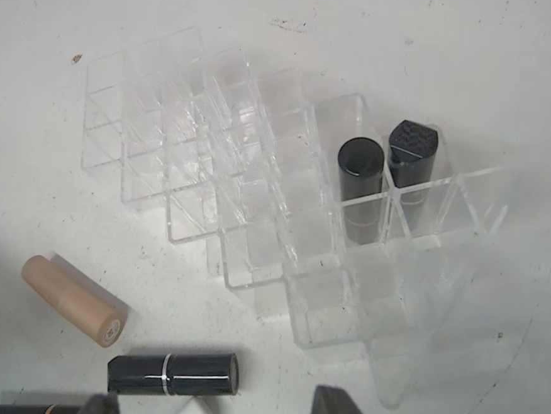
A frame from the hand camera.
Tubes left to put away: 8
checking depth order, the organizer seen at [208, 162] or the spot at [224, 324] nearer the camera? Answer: The spot at [224, 324].
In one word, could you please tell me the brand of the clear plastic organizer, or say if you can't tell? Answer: Unknown
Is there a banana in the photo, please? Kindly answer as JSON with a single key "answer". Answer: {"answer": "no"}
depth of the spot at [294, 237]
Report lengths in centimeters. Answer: 27.4 cm.
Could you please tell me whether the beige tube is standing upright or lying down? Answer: The beige tube is lying down on its side.
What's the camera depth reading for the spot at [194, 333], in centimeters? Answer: 25.8 cm.
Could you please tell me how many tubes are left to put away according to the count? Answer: 8 tubes left
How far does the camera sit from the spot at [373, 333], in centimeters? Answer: 24.9 cm.
